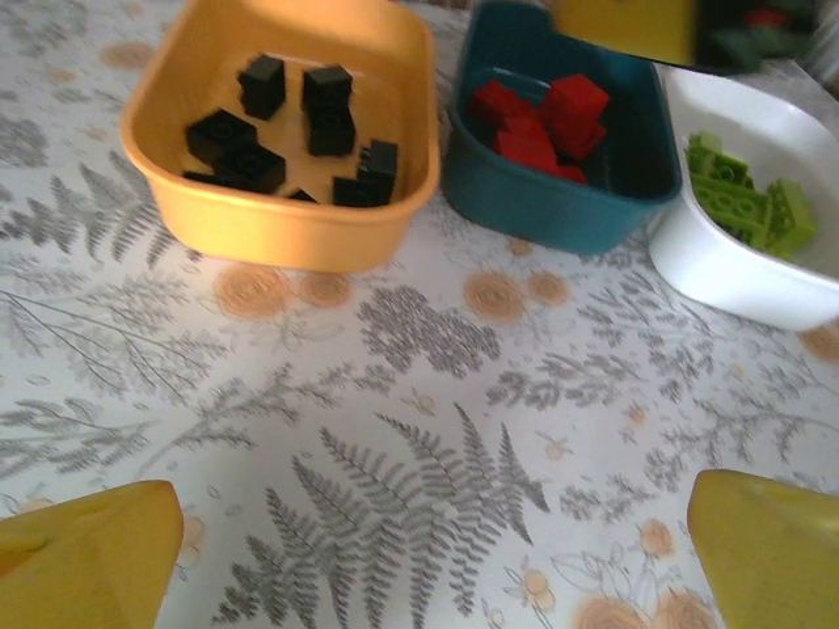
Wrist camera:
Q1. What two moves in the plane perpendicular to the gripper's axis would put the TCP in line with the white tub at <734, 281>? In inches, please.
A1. The gripper should go 8.0 in to the right and 2.1 in down.

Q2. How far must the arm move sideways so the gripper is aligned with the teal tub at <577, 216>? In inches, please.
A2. Estimate: 3.8 in to the right.

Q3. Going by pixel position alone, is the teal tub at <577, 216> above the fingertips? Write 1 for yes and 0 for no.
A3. 1.

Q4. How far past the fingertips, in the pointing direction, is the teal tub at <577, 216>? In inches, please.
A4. 10.0 in along the approach axis.

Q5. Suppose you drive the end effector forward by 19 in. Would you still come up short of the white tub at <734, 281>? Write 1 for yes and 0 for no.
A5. 0

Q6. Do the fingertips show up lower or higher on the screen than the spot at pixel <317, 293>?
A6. In the photo, the fingertips appear lower than the spot at pixel <317, 293>.

